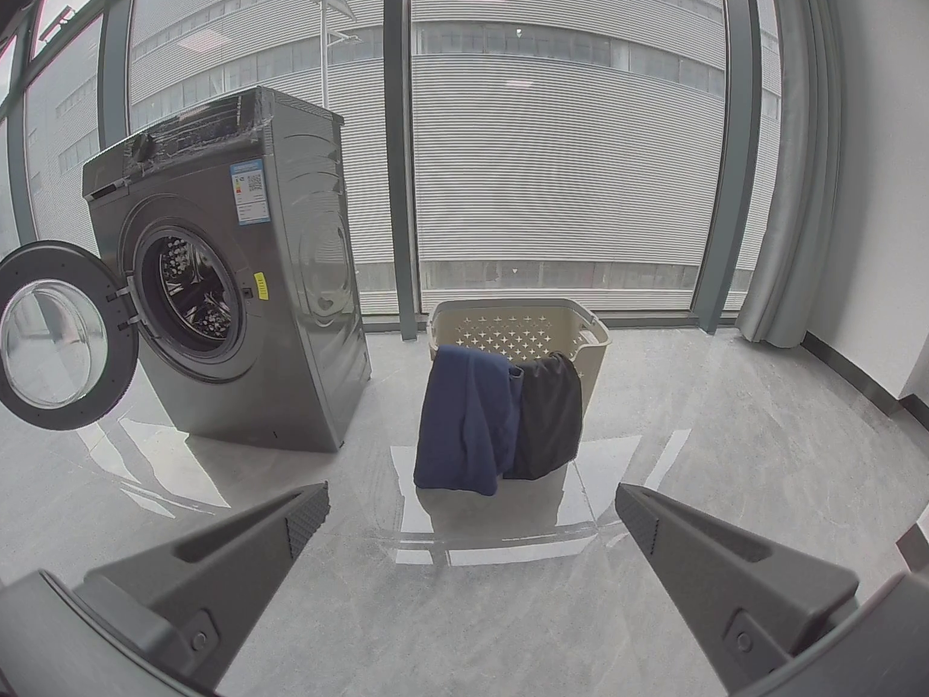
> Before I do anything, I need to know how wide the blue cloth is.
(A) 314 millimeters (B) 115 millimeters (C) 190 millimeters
C
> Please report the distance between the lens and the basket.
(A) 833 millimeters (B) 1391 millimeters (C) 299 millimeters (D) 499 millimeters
A
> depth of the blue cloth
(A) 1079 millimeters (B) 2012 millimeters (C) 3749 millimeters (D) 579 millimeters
D
